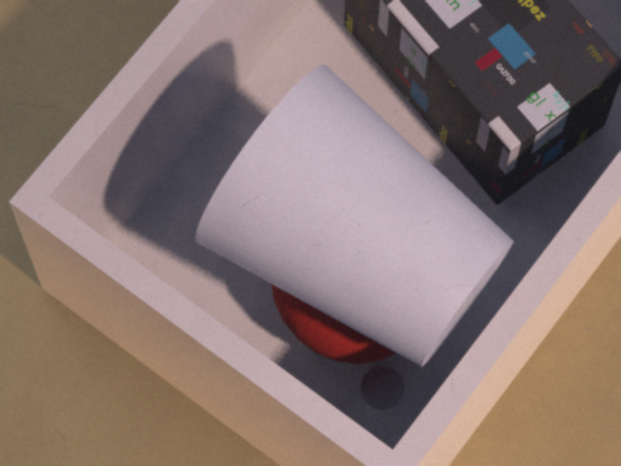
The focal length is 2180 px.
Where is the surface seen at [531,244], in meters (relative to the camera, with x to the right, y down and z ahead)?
(0.103, 0.005, 1.018)

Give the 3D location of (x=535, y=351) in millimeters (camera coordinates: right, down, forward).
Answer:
(103, 55, 1004)

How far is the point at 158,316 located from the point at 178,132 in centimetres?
13.9

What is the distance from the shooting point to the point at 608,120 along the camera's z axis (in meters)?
1.04

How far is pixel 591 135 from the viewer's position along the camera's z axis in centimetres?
103.4

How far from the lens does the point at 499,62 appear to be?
38.07 inches

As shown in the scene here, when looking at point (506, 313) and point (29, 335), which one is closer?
point (506, 313)

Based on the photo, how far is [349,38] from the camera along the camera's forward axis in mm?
1051

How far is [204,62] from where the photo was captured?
3.189 ft

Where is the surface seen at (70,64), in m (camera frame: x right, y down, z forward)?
(-0.116, -0.081, 1.050)

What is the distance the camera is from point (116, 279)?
0.89m

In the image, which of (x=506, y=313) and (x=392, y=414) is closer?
(x=506, y=313)

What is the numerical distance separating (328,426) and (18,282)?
0.691 feet

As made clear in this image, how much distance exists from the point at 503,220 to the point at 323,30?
0.13 meters

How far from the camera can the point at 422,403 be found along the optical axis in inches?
39.11

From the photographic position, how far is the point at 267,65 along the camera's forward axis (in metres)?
1.05

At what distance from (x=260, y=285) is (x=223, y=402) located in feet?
0.26

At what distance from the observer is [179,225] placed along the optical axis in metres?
1.02

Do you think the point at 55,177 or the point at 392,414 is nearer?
the point at 55,177

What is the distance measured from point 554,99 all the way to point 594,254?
2.79 inches

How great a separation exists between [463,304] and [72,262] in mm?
170
